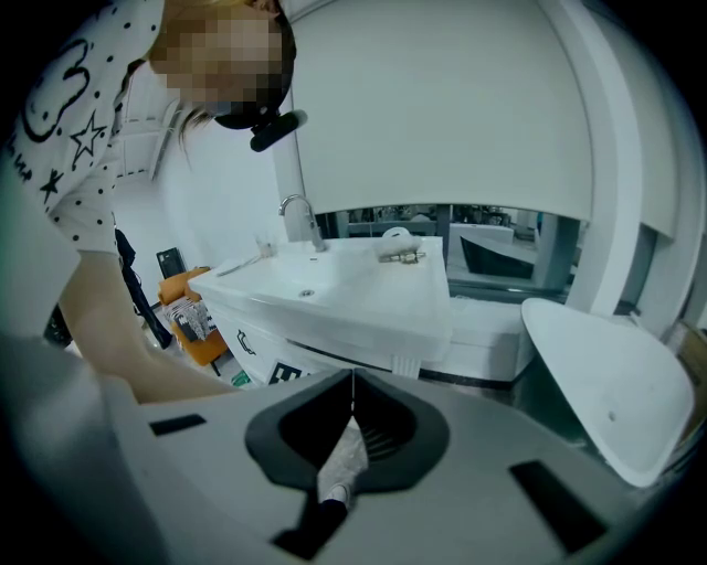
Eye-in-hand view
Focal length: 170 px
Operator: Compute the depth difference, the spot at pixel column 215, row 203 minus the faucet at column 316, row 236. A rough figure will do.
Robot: 393 mm.
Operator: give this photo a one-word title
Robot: washroom
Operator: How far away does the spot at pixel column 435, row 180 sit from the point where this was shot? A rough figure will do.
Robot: 616 mm.
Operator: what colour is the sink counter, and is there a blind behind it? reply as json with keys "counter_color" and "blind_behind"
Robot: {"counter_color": "white", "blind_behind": true}
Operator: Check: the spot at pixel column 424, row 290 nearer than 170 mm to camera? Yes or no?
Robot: No.
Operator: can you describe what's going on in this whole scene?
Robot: a wide fisheye view looks out over a dark gripper towards a white sink with a curved metal tap, with a pale blind behind it. someone in a white top with black dots and star drawings leans in at the left, their face blurred out. there's an orange chair in the background and a white tub-like basin over on the right.
